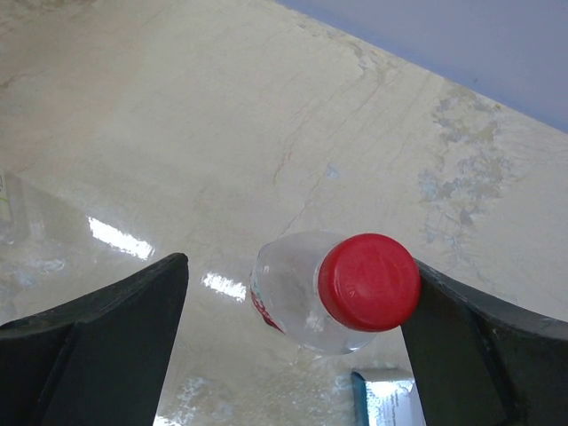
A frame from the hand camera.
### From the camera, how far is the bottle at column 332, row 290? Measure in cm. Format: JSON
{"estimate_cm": 10.3}

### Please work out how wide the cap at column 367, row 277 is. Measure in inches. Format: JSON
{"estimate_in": 1.2}

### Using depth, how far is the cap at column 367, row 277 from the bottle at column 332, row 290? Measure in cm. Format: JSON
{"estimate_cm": 1.1}

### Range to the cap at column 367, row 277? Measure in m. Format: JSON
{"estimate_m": 0.104}

